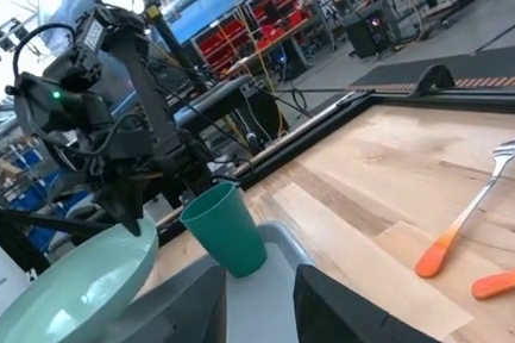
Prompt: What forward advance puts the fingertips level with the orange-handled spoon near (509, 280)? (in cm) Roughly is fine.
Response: 14 centimeters

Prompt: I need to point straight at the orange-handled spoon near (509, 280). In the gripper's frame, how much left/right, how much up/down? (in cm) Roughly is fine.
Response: 19 centimeters to the right and 8 centimeters down

